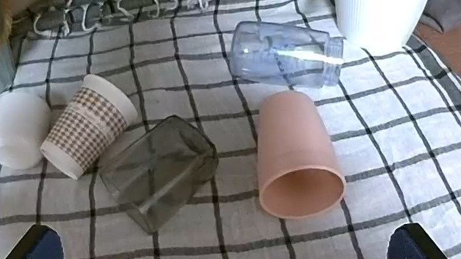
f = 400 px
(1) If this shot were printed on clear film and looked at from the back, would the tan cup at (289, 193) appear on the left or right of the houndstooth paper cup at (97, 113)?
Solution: Left.
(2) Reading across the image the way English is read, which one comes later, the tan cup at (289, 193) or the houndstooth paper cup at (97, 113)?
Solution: The tan cup.
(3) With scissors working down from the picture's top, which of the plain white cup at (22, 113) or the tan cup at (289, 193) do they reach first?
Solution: The plain white cup.
